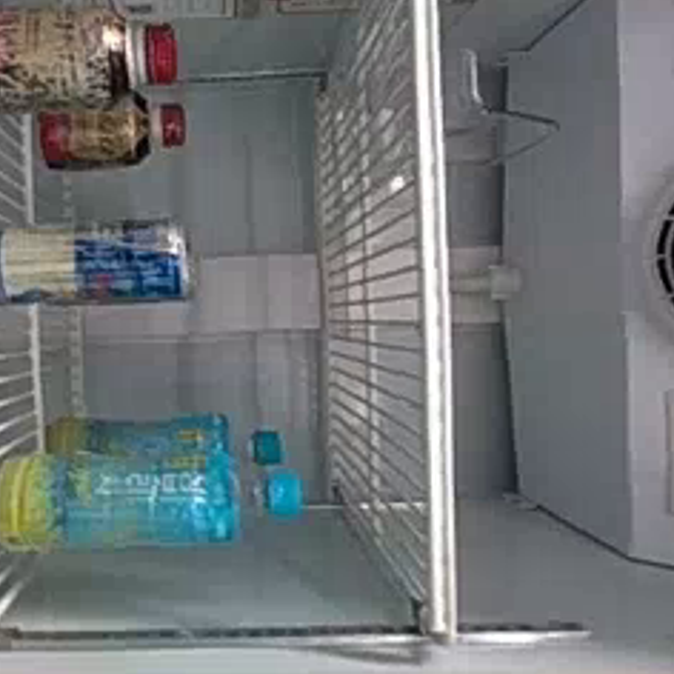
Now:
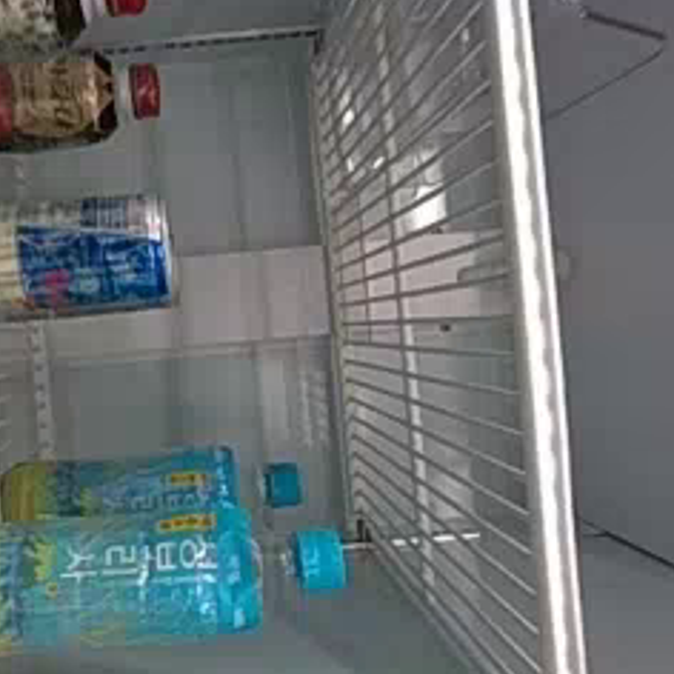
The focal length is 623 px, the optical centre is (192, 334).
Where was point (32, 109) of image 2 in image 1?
[83, 139]
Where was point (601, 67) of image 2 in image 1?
[515, 138]
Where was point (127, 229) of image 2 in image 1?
[154, 245]
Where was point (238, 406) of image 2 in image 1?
[240, 386]
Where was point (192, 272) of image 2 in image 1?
[209, 272]
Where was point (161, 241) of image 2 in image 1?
[178, 254]
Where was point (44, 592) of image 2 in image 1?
[82, 503]
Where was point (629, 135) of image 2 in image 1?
[569, 178]
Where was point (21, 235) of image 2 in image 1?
[77, 245]
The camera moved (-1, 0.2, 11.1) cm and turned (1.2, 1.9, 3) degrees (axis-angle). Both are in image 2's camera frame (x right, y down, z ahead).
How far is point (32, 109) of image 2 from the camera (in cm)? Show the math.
Same point in image 1: (83, 139)
Lens distortion: small
Corrected for the turn = (83, 139) rotated by (-1.2, -1.9, -3) degrees = (53, 158)
Parallax in y = 158 − 109 = 49 px
Pixels from centre = 158 − 334 = -176 px
Depth = (focal length × move down − pixels from centre × move ahead) / parallax = (623 × 0.2 − (-176) × 11.1) / 49 = (124.6 − (-1953.6)) / 49 = 2078.2 / 49 = 42.4 cm
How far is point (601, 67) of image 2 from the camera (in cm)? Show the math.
Same point in image 1: (515, 138)
Lens distortion: small
Corrected for the turn = (515, 138) rotated by (-1.2, -1.9, -3) degrees = (477, 140)
Parallax in x = 477 − 601 = -124 px
Pixels from centre = 477 − 192 = 285 px
Depth = (focal length × move right − pixels from centre × move ahead) / parallax = (623 × (-1) − 285 × 11.1) / (-124) = (-623 − 3163.5) / (-124) = -3786.5 / (-124) = 30.5 cm
